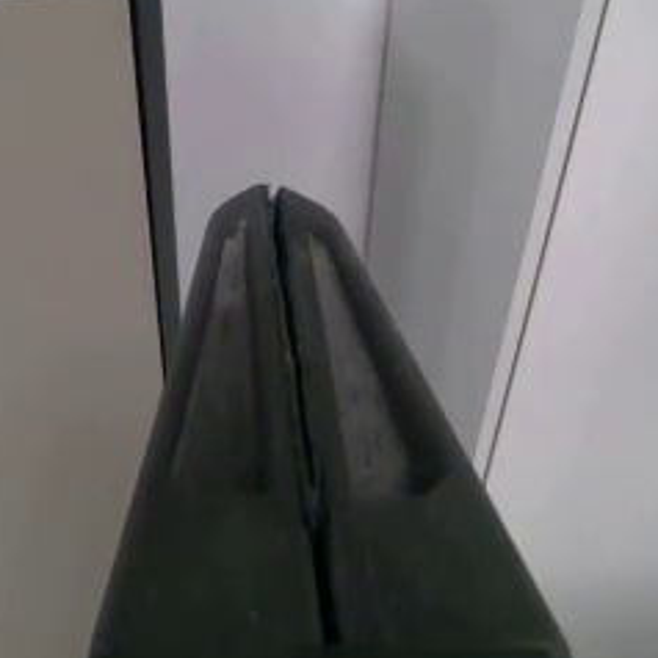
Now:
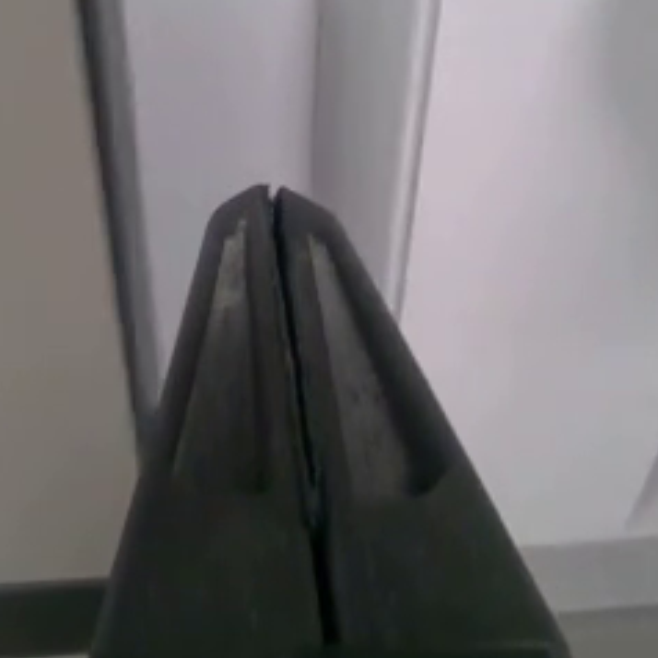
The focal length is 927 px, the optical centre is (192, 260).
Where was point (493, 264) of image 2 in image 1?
[610, 388]
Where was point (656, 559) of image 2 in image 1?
out of view
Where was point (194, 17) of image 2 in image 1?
[241, 79]
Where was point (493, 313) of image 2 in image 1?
[603, 439]
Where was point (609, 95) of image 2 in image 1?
out of view
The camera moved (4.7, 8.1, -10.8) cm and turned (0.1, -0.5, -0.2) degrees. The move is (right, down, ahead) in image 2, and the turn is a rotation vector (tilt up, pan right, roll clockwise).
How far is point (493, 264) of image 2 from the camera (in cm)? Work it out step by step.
Match in image 1: (610, 388)
Lens distortion: small
With the camera's turn undone = (610, 388) rotated by (-0.1, 0.5, 0.2) degrees = (619, 392)
Disparity in y = 392 - 264 = 128 px
Pixels from centre = 392 - 260 = 132 px
Depth = (focal length × move down - pixels from centre × move ahead) / disparity = (927 × 8.1 - 132 × (-10.8)) / 128 = (7508.7 - (-1425.6)) / 128 = 8934.3 / 128 = 69.8 cm
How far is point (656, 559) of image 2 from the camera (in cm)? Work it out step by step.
Match in image 1: out of view, so can't triangulate
Estimated depth ≈ 104.4 cm
